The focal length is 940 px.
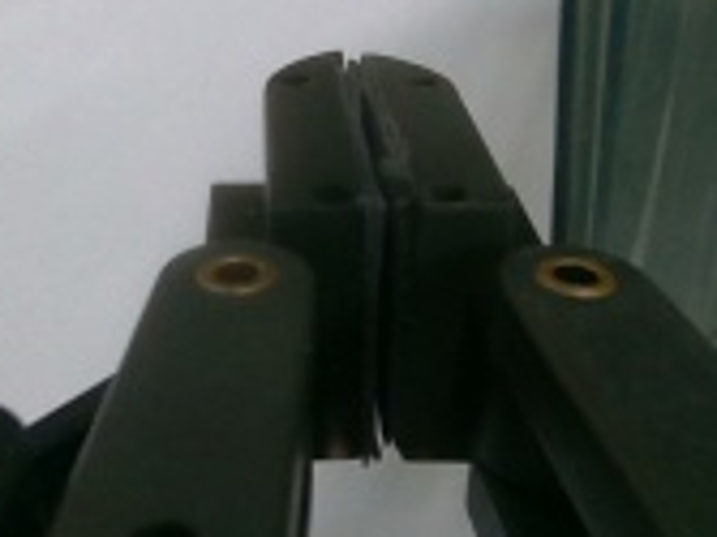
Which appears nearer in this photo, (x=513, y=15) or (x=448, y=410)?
(x=448, y=410)

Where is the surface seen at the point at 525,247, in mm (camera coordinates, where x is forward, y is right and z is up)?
(87, 15, 2)

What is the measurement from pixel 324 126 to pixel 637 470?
2.14 inches

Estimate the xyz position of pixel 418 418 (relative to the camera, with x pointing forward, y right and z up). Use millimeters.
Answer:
(93, 6, -15)

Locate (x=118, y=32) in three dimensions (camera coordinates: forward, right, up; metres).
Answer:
(0.199, -0.053, 0.052)

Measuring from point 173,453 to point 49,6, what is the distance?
6.41 inches

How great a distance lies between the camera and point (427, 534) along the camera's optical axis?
16.6 centimetres

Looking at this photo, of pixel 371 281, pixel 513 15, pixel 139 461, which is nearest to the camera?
pixel 139 461

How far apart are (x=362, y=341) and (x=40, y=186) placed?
107 millimetres

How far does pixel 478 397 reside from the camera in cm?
9.1

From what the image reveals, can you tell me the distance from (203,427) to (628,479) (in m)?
0.027

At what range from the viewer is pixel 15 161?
177 millimetres

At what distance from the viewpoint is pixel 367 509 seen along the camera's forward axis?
0.540 feet

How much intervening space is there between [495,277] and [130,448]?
37 millimetres

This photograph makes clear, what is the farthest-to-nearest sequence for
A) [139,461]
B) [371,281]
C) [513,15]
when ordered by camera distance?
[513,15] > [371,281] > [139,461]

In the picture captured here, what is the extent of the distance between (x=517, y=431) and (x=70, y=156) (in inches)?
4.96

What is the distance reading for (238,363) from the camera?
0.069 meters

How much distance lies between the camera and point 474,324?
0.291 ft

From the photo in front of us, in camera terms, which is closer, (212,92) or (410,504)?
(410,504)

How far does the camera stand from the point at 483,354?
88 millimetres

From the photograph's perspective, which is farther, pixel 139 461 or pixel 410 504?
pixel 410 504

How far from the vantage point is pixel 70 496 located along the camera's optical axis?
0.186 ft

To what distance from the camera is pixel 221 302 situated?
7.6 cm
